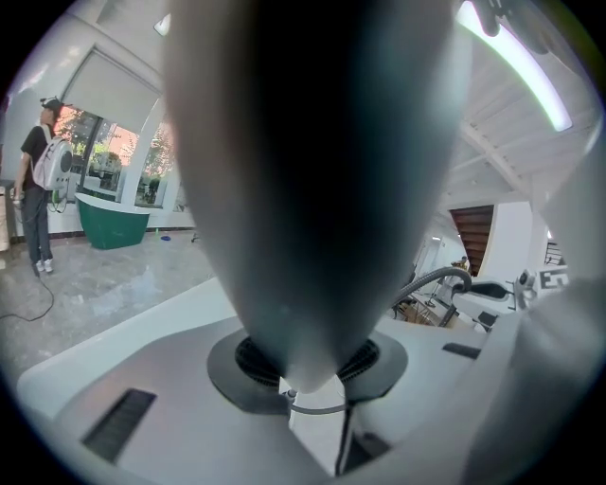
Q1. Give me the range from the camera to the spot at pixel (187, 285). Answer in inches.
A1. 57 in, roughly.

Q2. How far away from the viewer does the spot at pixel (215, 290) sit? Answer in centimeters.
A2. Estimated at 87 cm.

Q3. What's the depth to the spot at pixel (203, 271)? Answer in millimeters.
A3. It's about 1871 mm away.

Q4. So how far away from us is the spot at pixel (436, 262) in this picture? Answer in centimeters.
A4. The depth is 356 cm.

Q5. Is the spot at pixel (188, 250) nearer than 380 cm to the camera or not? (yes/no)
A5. yes

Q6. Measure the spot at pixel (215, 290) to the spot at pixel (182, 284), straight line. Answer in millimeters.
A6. approx 1068 mm

